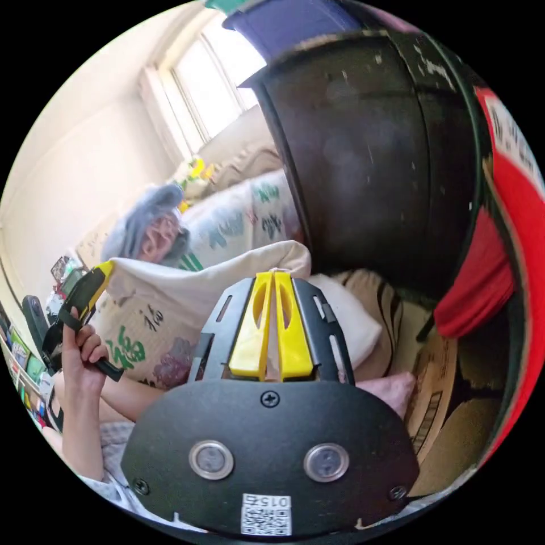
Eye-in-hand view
Comparing how far the spot at pixel (364, 358) and the spot at pixel (320, 141) are from the camera, the nearer is the spot at pixel (364, 358).
With the spot at pixel (162, 214) set to zero depth, the spot at pixel (346, 307) sits at 8.2 centimeters.
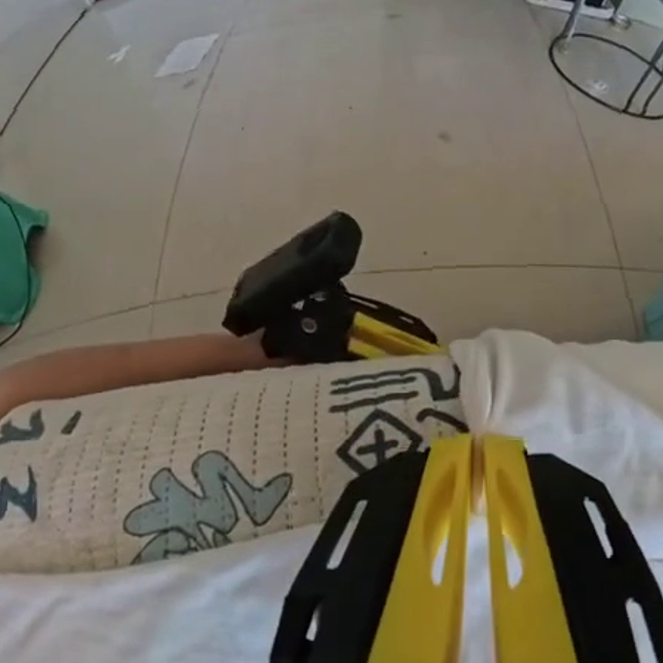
Comparing how far the spot at pixel (520, 155) and the spot at pixel (519, 269) are from the camera, the nearer is the spot at pixel (519, 269).
With the spot at pixel (403, 628) set to zero depth, the spot at pixel (164, 492) sits at 12.9 centimeters.
